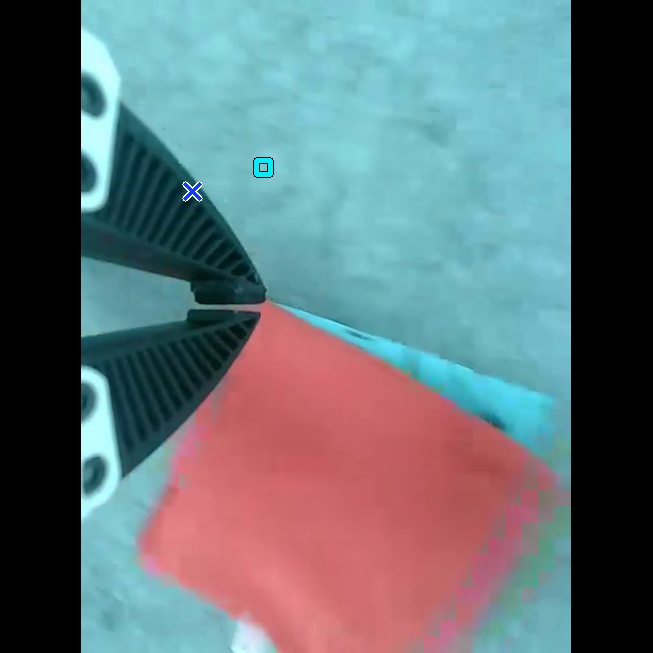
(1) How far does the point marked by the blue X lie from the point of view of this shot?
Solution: 3.9 in.
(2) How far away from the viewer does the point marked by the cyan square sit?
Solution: 10.0 in.
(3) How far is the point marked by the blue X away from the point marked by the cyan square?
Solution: 6.7 in.
